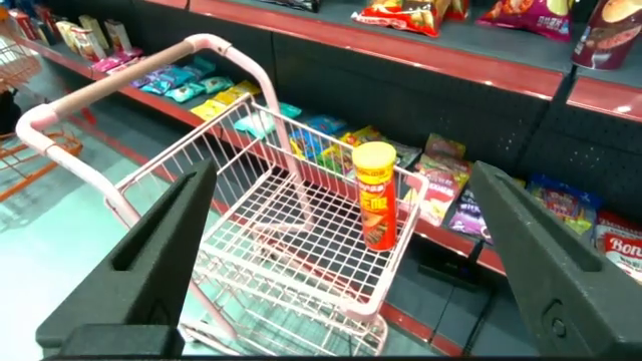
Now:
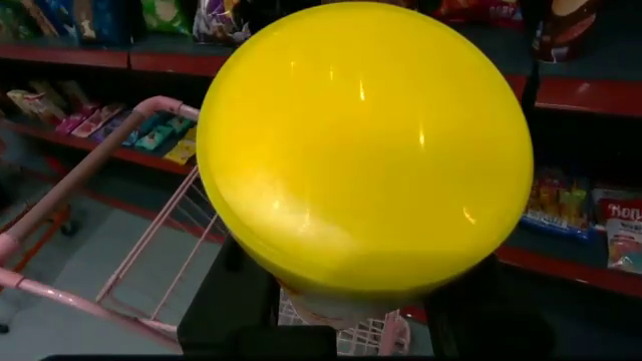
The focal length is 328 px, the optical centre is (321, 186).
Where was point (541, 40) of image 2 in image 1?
[584, 45]
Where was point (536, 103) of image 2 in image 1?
[568, 101]
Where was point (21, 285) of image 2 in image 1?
[49, 152]
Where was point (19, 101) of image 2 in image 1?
[66, 33]
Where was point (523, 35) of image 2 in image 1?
[566, 45]
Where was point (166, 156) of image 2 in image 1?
[191, 110]
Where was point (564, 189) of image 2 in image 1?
[570, 216]
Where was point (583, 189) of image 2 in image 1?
[589, 221]
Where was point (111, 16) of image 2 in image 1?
out of view
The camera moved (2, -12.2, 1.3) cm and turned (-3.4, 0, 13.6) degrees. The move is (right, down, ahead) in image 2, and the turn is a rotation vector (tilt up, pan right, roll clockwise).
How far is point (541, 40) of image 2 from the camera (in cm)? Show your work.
In image 1: (584, 45)
Lens distortion: small
Corrected for the turn = (584, 45) rotated by (3.4, 0, -13.6) degrees = (549, -39)
Shift in y = -39 - 40 = -79 px
Pixels from centre = -39 - 186 = -225 px
Depth = (focal length * move down - pixels from centre * move ahead) / shift = (328 * (-12.2) - (-225) * 1.3) / (-79) = (-4001.6 - (-292.5)) / (-79) = -3709.1 / (-79) = 47.0 cm
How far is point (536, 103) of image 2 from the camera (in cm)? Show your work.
In image 1: (568, 101)
Lens distortion: small
Corrected for the turn = (568, 101) rotated by (3.4, 0, -13.6) degrees = (544, 23)
Shift in y = 23 - 103 = -80 px
Pixels from centre = 23 - 186 = -163 px
Depth = (focal length * move down - pixels from centre * move ahead) / shift = (328 * (-12.2) - (-163) * 1.3) / (-80) = (-4001.6 - (-211.9)) / (-80) = -3789.7 / (-80) = 47.4 cm
